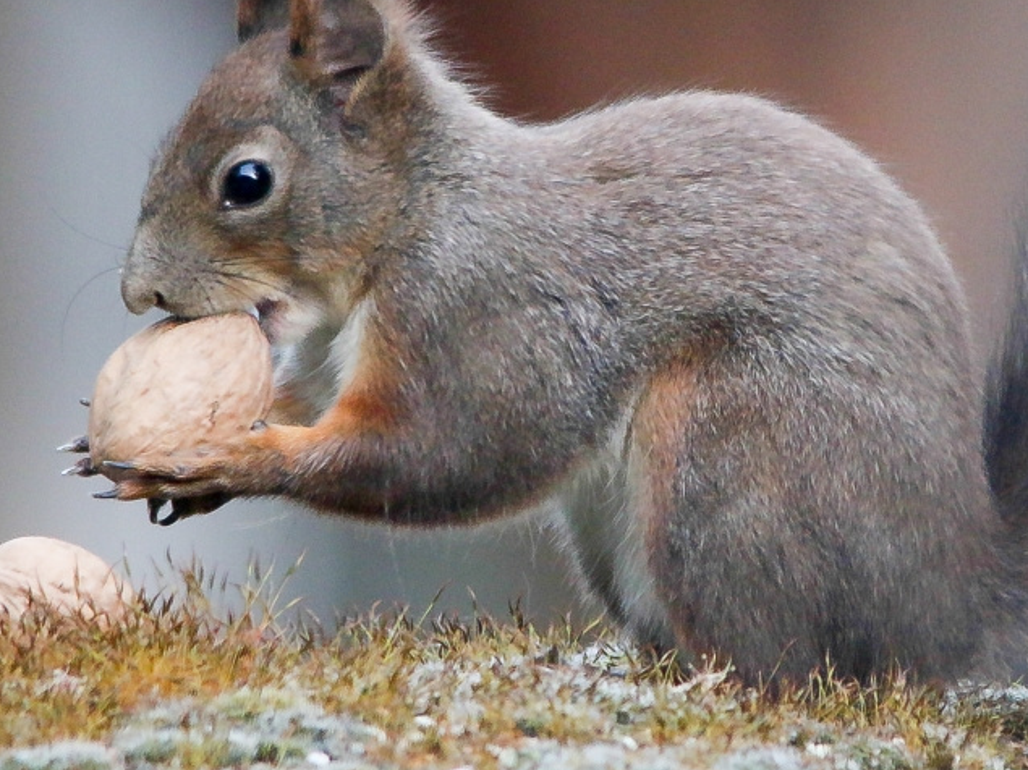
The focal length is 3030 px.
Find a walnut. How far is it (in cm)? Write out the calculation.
Position in the image: (178, 393)
Opposite edges: (88, 450), (264, 342)
Span in pixels = √((264 − 88)² + (450 − 342)²) = 206 px
Physical span ≈ 3.9 cm
Distance = focal length × physical span / span in pixels = 3030 × 3.9 / 206 = 57.4 cm
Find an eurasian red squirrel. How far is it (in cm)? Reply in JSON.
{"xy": [802, 295], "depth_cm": 57.8}
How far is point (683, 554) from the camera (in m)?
0.56
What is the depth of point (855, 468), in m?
0.57
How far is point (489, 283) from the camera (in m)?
0.59
